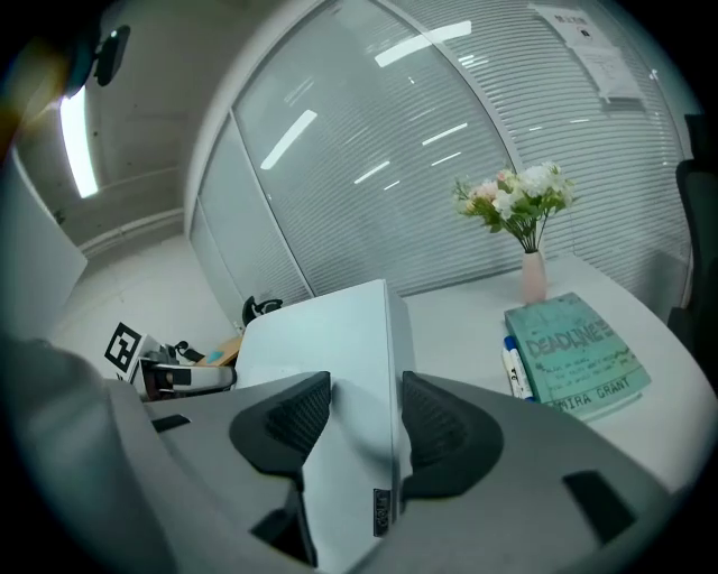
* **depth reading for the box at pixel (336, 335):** 12.6 centimeters
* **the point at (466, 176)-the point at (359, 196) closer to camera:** The point at (466, 176)
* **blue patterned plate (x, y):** Not found
